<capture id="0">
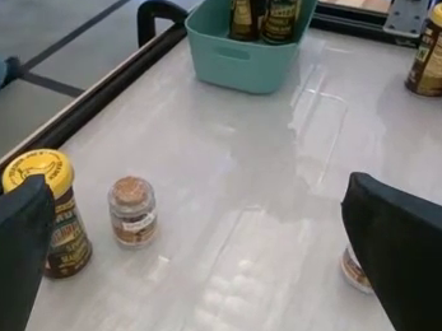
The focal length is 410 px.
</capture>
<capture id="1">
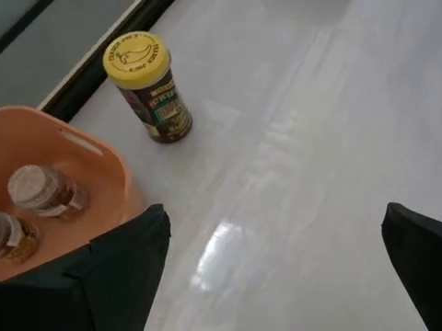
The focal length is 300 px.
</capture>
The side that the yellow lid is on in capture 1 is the left.
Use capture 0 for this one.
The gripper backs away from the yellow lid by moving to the right.
